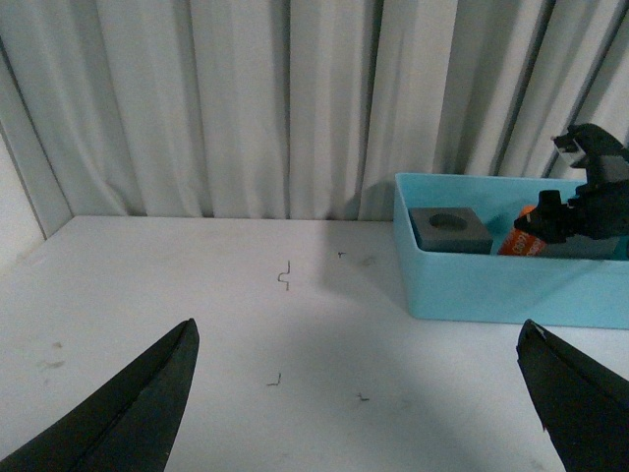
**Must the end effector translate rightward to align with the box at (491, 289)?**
yes

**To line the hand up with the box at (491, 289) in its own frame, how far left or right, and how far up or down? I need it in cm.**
Move 19.3 cm to the right and 19.9 cm down.

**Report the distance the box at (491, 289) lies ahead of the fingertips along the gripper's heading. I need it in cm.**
Estimated 28.0 cm.

